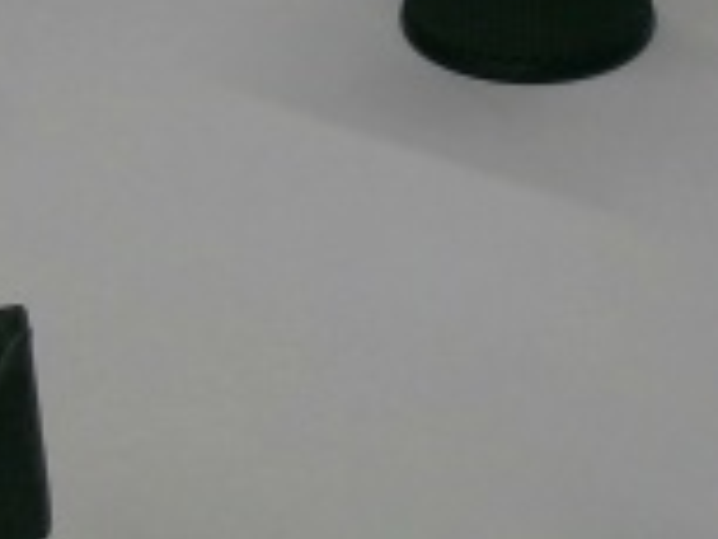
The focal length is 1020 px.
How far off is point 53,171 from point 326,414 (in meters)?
0.12

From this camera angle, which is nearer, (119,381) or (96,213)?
(119,381)

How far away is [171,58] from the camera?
1.082 feet

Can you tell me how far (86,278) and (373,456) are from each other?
9.1cm

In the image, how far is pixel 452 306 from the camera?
0.24 meters

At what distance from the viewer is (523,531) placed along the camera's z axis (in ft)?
0.62

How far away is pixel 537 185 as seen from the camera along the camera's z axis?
10.58 inches

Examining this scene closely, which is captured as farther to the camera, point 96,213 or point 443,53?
point 443,53

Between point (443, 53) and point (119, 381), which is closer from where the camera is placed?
point (119, 381)

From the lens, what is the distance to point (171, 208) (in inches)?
10.67

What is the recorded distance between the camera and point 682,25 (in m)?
0.33

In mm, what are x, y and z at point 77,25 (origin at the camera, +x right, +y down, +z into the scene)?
(-94, -82, 351)

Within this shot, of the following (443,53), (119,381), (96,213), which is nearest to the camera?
(119,381)

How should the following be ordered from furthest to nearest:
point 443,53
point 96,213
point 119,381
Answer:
point 443,53 > point 96,213 > point 119,381

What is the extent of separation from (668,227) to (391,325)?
7.6 centimetres

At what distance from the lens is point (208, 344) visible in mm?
233

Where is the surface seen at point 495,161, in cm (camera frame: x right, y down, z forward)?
(3.8, -2.9, 27.7)

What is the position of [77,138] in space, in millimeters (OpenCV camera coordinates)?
(-80, -38, 299)

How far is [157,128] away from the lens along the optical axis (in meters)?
0.30

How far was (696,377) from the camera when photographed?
0.703 feet

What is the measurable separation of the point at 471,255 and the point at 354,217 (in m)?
0.03

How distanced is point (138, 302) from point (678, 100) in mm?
165

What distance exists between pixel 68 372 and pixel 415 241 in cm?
8.7
